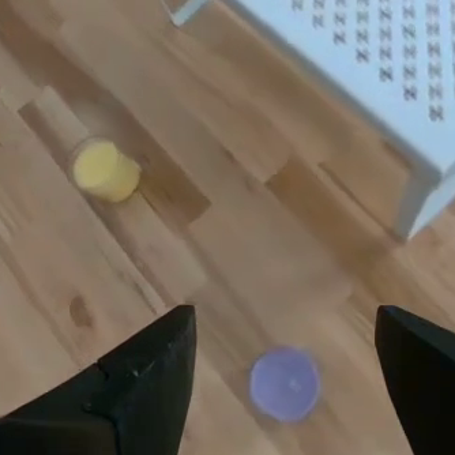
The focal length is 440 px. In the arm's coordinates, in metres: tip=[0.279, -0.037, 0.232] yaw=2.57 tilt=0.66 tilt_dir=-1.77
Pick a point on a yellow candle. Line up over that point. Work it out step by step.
Yellow candle: pixel (105, 172)
Spot straight below the gripper: (350, 347)
Error right in the picture ≈ -0.194 m
Error up in the picture ≈ 0.144 m
Picture right, in the arm's axes = (cos(yaw), sin(yaw)) = (cos(2.57), sin(2.57)) = (-0.841, 0.541)
Picture up, in the arm's axes = (-sin(yaw), cos(yaw)) = (-0.541, -0.841)
Move = error right × picture right + error up × picture up = -0.194 × (-0.841, 0.541) + 0.144 × (-0.541, -0.841) = (0.085, -0.226) m
New position = tip + move = (0.279, -0.037) + (0.085, -0.226) = (0.364, -0.263) m
Length of the move = √(0.085² + (-0.226)²) = 0.241 m
Lined up before the move (within 0.02 m)? 0.241 ≥ 0.02, so no
